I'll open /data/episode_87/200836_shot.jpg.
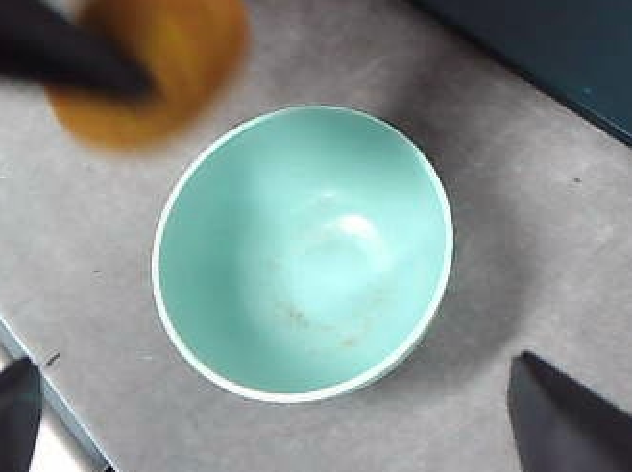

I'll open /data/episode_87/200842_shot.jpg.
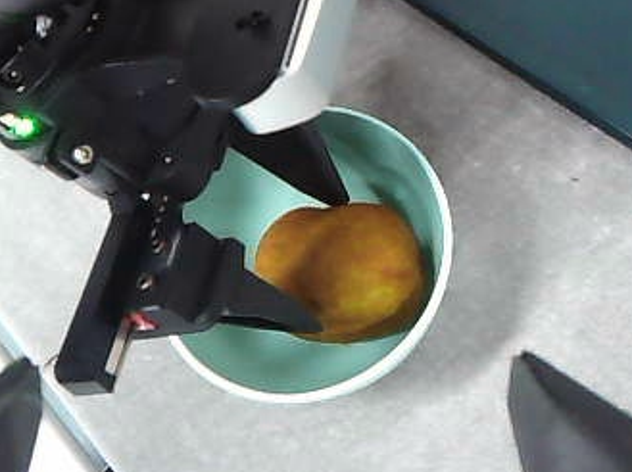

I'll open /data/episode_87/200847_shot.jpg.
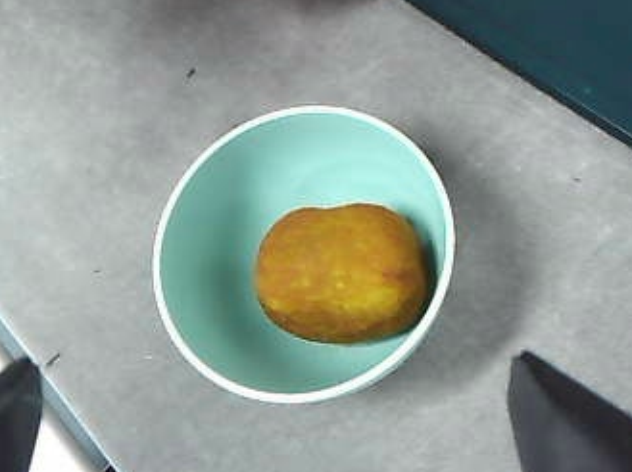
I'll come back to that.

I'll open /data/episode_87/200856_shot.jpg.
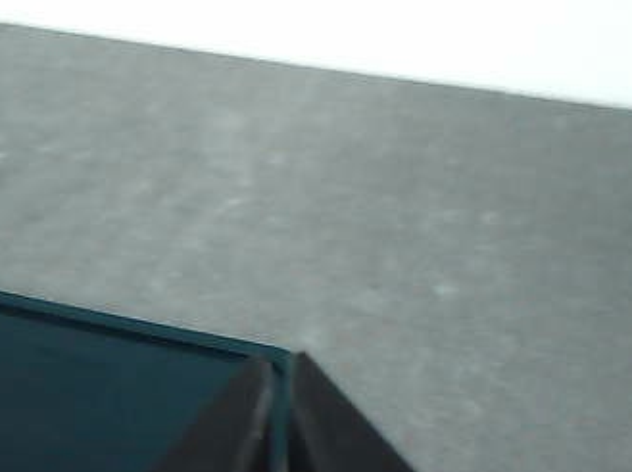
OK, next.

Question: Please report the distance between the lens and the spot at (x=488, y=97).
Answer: The depth is 72.5 cm.

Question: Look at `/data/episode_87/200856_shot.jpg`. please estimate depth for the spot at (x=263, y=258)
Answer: I'd estimate 52.8 cm.

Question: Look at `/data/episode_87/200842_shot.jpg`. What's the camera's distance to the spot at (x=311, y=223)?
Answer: Roughly 34.5 cm.

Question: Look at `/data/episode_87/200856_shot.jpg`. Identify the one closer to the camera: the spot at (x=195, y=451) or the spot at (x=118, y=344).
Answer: The spot at (x=195, y=451) is nearer the lens.

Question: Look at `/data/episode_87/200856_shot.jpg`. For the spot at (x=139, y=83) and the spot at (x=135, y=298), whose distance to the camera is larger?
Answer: The spot at (x=139, y=83) is the farther one.

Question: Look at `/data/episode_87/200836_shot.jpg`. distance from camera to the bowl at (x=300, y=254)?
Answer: Looks like 38.7 cm.

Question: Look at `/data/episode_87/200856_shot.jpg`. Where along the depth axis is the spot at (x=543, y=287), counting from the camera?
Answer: 51.7 cm.

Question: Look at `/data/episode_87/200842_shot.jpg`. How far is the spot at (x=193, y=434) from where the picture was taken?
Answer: Its depth is about 37.6 cm.

